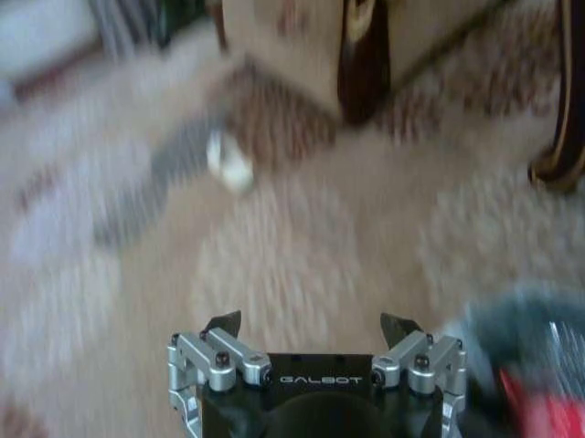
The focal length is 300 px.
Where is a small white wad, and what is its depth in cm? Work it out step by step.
Pixel: (229, 166)
Endpoints: (212, 173), (242, 153)
Apparent size = √((242 - 212)² + (173 - 153)²) = 36 px
True size ≈ 12.9 cm
Depth = focal length · true size / apparent size = 300 · 12.9 / 36 = 107.5 cm
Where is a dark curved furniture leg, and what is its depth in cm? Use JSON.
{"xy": [363, 58], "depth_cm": 89.8}
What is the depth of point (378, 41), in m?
0.91
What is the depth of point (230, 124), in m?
1.33
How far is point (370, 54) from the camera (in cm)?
90.9
